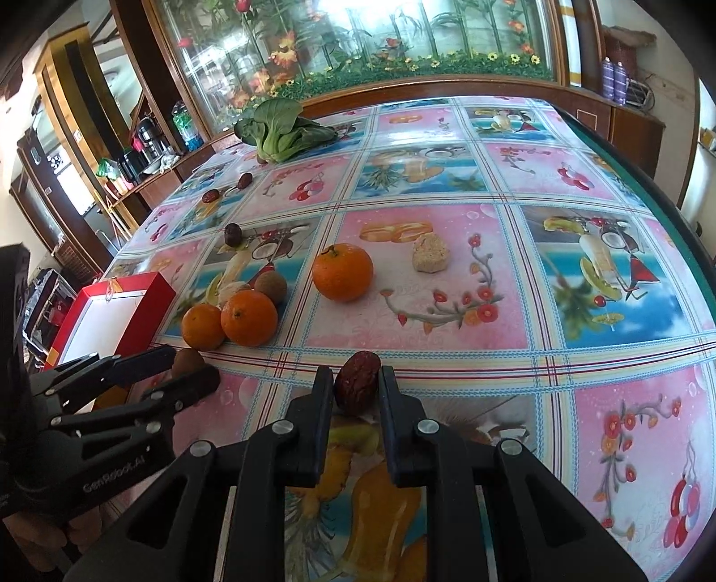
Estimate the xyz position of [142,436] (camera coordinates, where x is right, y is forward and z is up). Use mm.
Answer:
(-83, 74, -52)

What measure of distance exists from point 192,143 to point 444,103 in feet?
4.526

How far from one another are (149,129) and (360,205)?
6.281ft

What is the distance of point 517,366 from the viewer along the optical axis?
11.4cm

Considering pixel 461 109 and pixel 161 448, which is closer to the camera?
pixel 161 448

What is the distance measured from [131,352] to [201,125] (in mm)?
1474

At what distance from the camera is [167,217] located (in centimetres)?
39.3

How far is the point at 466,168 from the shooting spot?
0.236 m

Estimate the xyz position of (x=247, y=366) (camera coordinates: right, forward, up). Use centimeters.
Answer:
(-6.5, 15.5, -3.9)

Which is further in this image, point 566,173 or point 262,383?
point 566,173

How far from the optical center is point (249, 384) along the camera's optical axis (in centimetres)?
14.7

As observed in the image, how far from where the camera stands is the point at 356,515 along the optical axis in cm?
9.1

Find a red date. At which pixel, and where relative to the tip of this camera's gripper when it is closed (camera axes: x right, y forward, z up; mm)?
(356, 381), offset (0, -14, 3)

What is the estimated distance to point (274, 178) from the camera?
335 mm

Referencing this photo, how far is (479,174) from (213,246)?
278mm

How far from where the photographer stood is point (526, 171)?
8.38 inches

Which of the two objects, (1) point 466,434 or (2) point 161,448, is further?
(1) point 466,434

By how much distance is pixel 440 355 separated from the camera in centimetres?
13.0
